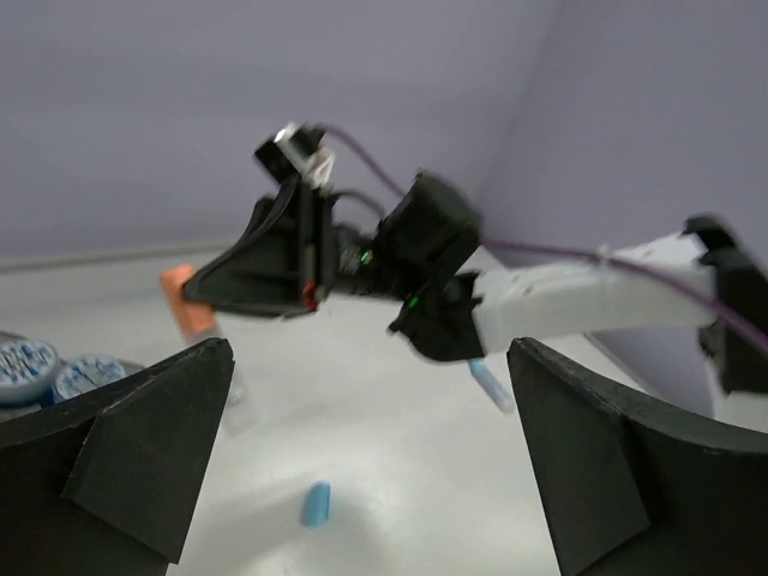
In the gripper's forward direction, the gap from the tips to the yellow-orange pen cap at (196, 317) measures 9.7 cm.
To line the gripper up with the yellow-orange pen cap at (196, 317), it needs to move 11.7 cm left.
